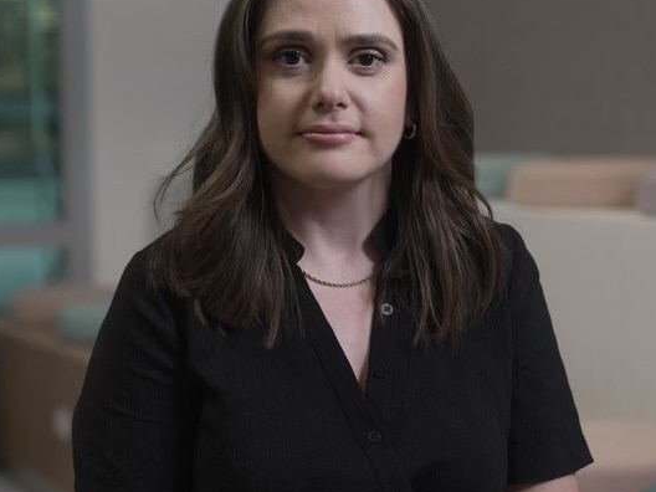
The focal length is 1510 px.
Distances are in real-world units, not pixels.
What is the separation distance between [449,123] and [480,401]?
0.99 ft

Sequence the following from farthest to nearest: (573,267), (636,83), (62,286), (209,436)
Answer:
(62,286)
(636,83)
(573,267)
(209,436)

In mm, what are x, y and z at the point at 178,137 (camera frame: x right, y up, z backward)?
(-598, 434, -6043)

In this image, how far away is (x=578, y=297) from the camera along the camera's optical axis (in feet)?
10.8

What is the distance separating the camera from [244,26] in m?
1.53

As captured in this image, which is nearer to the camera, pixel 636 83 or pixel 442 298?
pixel 442 298

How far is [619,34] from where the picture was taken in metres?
4.11

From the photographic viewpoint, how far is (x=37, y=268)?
6.00 m

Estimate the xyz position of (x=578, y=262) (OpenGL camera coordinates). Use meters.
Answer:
(0.55, -0.04, -3.31)

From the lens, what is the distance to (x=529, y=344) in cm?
161

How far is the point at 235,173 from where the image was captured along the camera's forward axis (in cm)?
154

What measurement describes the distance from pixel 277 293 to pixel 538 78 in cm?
309

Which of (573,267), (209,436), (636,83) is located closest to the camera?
(209,436)

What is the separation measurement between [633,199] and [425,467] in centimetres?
213

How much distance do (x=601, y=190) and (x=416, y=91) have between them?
77.5 inches

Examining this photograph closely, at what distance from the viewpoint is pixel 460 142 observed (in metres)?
1.64

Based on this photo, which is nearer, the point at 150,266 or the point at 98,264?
the point at 150,266

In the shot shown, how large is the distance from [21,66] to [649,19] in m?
2.84

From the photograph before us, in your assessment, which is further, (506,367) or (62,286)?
(62,286)

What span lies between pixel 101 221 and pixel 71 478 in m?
1.52

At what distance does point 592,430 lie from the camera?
275 cm

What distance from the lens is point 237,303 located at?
1.50 meters

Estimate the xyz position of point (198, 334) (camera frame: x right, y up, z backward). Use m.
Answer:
(-0.13, -0.09, -1.49)
